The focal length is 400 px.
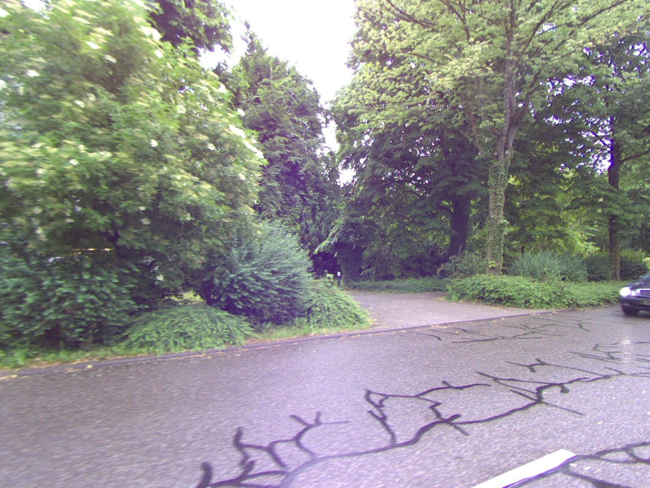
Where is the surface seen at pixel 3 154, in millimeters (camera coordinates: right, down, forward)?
(-3915, -1040, 4691)

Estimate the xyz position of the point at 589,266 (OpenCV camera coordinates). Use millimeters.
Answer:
(10319, 861, 16389)

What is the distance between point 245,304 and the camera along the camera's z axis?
762 centimetres

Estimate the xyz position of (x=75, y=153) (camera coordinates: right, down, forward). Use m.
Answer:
(-3.29, -1.15, 5.15)

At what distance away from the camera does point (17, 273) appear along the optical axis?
5.44 m

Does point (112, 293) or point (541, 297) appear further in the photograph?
point (541, 297)

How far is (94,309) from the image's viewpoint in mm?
5828

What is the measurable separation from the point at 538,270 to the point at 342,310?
8.43 meters

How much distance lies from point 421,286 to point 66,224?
45.9 ft

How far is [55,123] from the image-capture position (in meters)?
5.56

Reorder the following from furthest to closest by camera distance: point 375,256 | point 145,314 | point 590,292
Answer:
point 375,256 → point 590,292 → point 145,314

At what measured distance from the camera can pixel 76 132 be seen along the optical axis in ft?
18.0

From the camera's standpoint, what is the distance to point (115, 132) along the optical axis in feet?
17.4

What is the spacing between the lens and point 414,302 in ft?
40.0

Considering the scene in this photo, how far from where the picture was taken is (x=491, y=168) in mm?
13312

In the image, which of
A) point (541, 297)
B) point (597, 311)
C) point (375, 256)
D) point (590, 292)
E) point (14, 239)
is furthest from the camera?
point (375, 256)

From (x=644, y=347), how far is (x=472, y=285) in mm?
7032

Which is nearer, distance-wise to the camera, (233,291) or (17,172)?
(17,172)

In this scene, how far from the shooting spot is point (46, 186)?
483 cm

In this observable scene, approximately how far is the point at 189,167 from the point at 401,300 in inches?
321

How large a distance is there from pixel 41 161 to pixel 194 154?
9.65 feet

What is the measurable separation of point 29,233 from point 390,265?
22.8 meters

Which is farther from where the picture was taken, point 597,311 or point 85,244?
point 597,311
